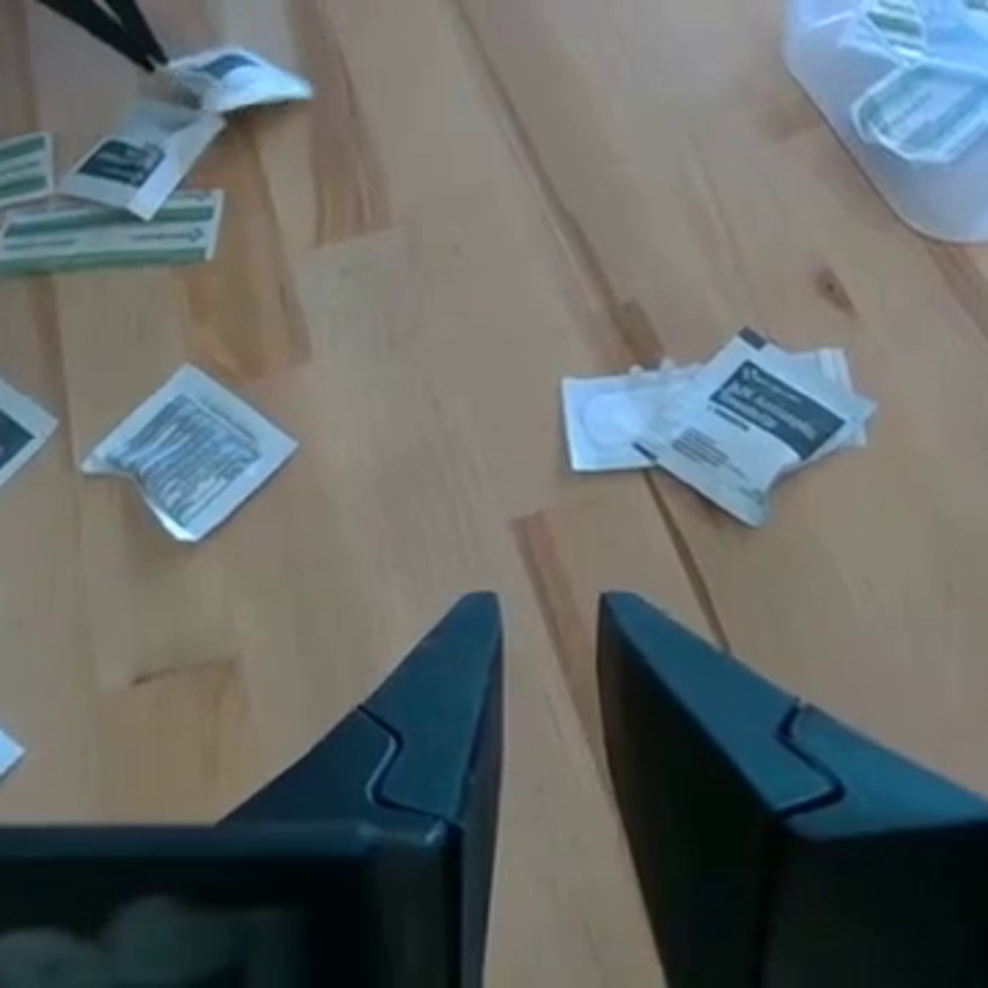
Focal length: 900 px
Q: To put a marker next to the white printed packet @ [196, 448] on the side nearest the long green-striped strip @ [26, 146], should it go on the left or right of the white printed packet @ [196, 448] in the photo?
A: Left.
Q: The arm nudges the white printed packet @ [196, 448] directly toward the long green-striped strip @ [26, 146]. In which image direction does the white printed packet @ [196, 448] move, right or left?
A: Left.
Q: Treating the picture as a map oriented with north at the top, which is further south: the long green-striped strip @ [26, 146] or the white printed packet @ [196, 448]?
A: The white printed packet.
